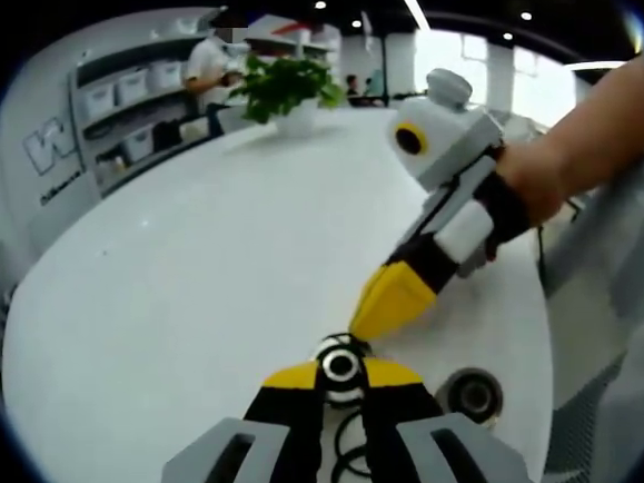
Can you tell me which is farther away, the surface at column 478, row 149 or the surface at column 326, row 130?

Checking the surface at column 478, row 149 against the surface at column 326, row 130, the farther from the camera turns out to be the surface at column 326, row 130.

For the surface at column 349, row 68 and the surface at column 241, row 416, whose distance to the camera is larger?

Depth comparison of the surface at column 349, row 68 and the surface at column 241, row 416: the farther is the surface at column 349, row 68.

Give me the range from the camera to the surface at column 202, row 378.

The estimated depth of the surface at column 202, row 378 from the camera is 5.1 in.

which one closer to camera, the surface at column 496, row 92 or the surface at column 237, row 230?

Between the surface at column 496, row 92 and the surface at column 237, row 230, the lens is nearest to the surface at column 237, row 230.

